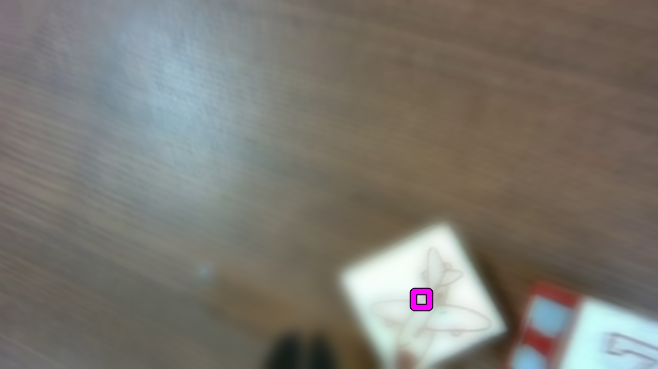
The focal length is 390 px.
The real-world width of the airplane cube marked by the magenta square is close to 30 millimetres.
